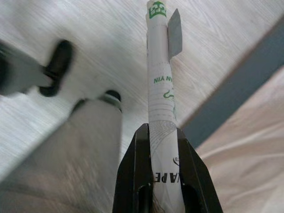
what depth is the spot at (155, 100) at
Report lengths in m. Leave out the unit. 0.095
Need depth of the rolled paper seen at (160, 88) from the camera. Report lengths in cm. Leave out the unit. 9.9
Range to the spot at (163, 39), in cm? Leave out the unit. 12.6
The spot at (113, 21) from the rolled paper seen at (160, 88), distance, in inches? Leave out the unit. 21.1
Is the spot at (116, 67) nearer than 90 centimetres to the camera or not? yes
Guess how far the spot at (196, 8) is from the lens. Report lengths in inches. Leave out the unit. 22.3
